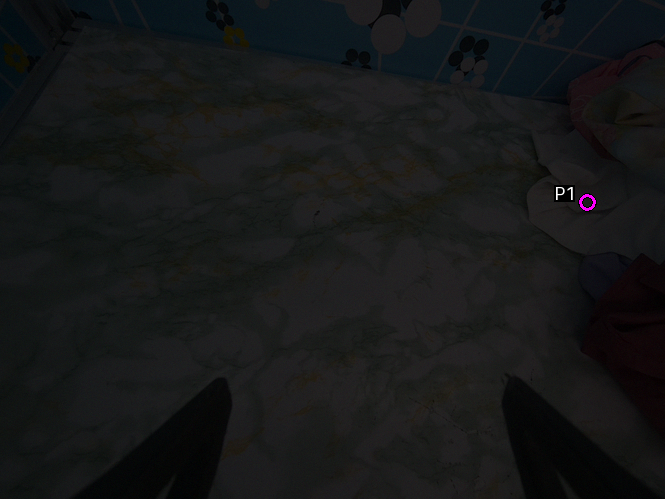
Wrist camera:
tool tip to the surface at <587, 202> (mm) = 448
